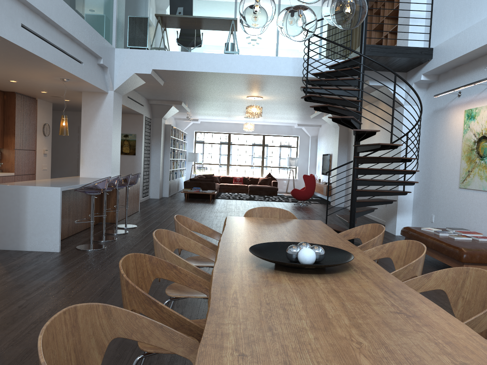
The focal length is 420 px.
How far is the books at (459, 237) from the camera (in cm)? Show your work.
Edges: (449, 236), (472, 238)
Real span: about 29.4 cm
Span in the image = sqrt((472 - 449)^2 + (238 - 236)^2) = 23 px
Depth = focal length * real span / span in the image = 420 * 29.4 / 23 = 536.9 cm
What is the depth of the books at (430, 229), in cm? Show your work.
Edges: (421, 228), (441, 230)
Real span: about 29.0 cm
Span in the image = sqrt((441 - 421)^2 + (230 - 228)^2) = 20 px
Depth = focal length * real span / span in the image = 420 * 29.0 / 20 = 609.0 cm
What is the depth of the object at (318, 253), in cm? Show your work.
Edges: (315, 244), (321, 261)
Real span: about 10.1 cm
Span in the image = sqrt((321 - 315)^2 + (261 - 244)^2) = 18 px
Depth = focal length * real span / span in the image = 420 * 10.1 / 18 = 235.7 cm
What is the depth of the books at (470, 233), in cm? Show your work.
Edges: (455, 231), (482, 233)
Real span: about 37.3 cm
Span in the image = sqrt((482 - 455)^2 + (233 - 231)^2) = 27 px
Depth = focal length * real span / span in the image = 420 * 37.3 / 27 = 580.2 cm
